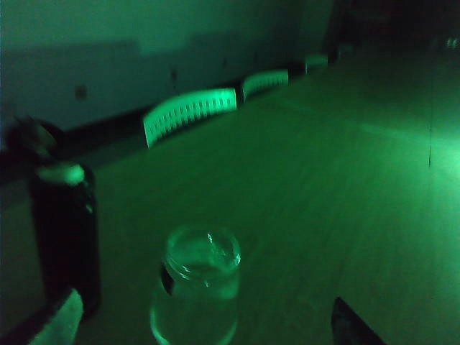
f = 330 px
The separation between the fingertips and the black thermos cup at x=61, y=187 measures 292 mm.
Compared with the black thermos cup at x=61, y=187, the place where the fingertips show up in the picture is lower.
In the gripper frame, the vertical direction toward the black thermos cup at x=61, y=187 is down.
